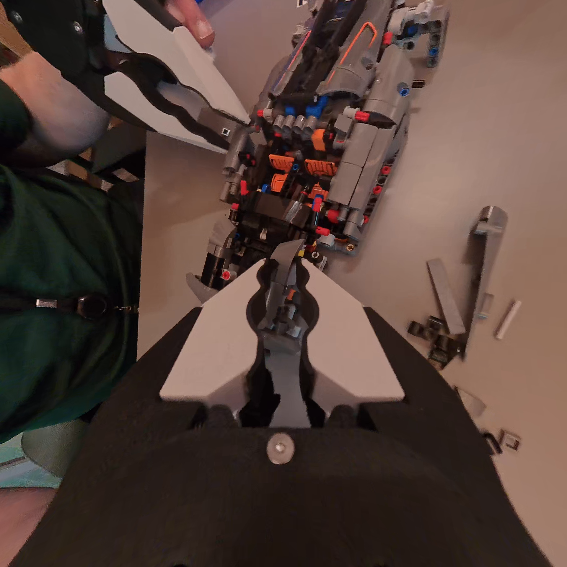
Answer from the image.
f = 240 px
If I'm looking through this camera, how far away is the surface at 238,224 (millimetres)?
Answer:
181 mm
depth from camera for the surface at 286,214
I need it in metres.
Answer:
0.154 m
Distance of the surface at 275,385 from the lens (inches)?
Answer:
7.3 in
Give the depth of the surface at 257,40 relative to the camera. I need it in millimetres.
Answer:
278 mm
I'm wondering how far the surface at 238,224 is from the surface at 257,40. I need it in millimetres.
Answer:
259 mm
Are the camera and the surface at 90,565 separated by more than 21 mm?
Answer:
yes
